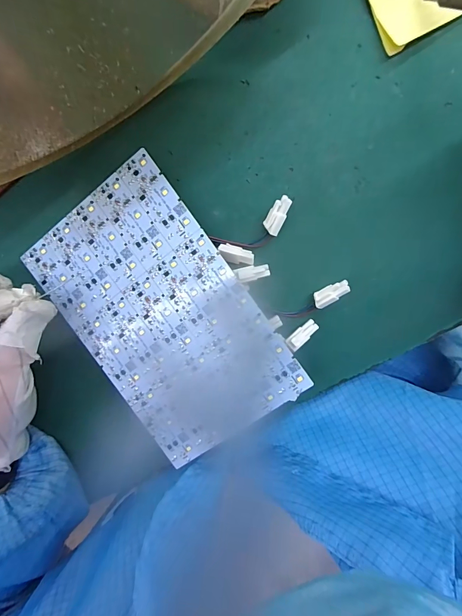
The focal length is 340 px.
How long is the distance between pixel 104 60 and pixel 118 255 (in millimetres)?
112

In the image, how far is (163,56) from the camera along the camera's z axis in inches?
7.82

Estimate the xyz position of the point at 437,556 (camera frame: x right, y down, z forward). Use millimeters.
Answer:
(96, 116, 160)

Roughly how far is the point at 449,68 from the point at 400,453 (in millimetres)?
244

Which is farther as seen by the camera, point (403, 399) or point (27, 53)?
point (403, 399)

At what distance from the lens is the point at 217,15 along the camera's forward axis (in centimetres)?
17.9

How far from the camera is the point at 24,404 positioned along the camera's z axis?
0.214 meters

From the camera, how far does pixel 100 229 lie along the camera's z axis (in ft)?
0.764

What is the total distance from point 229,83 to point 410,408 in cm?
24.2

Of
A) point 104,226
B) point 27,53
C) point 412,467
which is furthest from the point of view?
point 104,226

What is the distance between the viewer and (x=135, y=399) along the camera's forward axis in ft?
0.815

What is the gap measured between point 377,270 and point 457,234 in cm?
5.5

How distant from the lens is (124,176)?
0.225 metres

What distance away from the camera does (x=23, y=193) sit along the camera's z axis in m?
0.247

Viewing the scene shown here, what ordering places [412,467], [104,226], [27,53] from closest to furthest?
[27,53] < [412,467] < [104,226]

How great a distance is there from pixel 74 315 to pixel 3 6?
0.173m

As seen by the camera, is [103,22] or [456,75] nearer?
[103,22]

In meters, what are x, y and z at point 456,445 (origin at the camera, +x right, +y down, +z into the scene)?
(0.131, 0.080, 0.200)

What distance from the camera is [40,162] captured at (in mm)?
201

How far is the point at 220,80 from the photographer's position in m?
0.225

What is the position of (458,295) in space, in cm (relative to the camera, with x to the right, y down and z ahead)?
(15.9, -0.9, 24.1)

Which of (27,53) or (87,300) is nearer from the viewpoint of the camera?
(27,53)

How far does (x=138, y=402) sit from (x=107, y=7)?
9.37 inches
